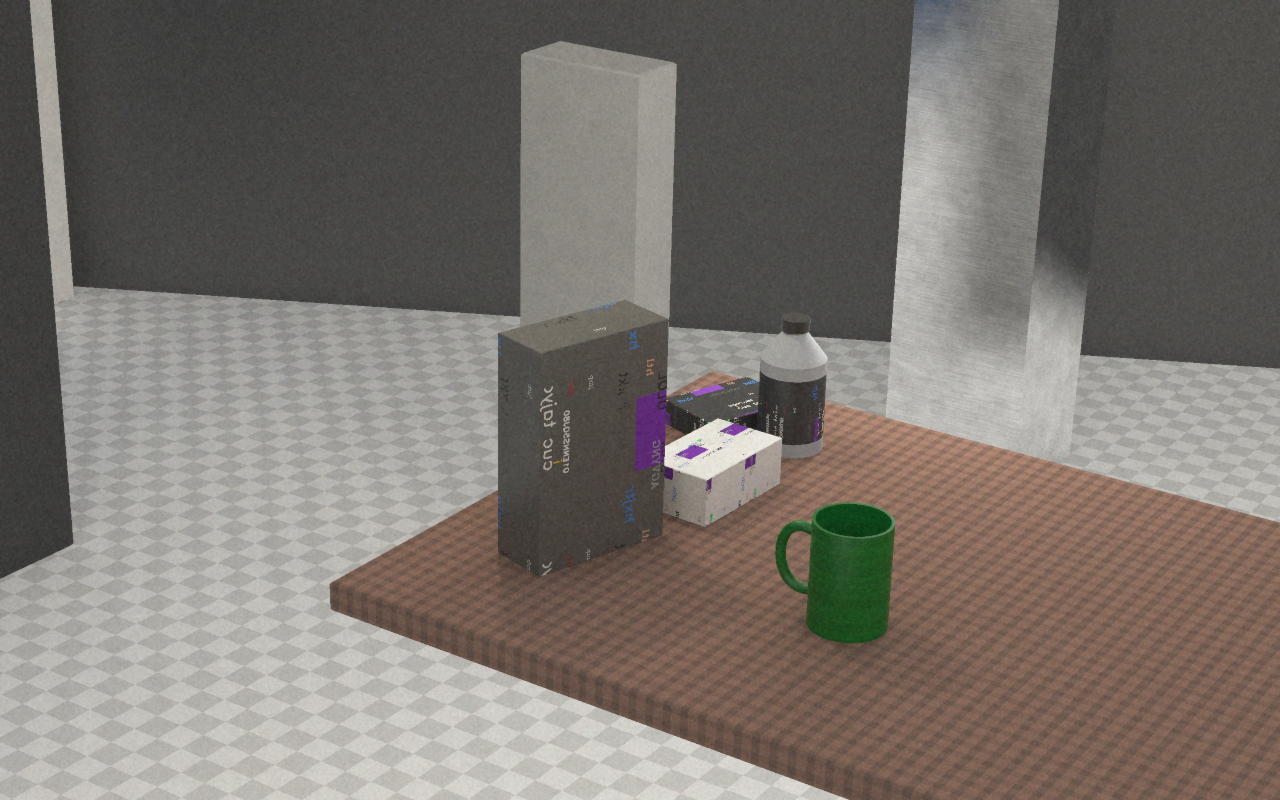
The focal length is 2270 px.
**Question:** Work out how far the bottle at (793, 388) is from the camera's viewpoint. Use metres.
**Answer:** 2.35 m.

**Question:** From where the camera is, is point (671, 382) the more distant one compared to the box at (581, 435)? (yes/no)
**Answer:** Yes.

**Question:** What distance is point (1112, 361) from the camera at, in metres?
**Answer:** 5.09 m.

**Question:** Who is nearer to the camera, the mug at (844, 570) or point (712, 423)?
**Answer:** The mug at (844, 570).

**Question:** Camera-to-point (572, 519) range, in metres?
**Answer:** 2.12 m.

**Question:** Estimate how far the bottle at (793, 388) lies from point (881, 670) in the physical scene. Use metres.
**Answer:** 0.46 m.

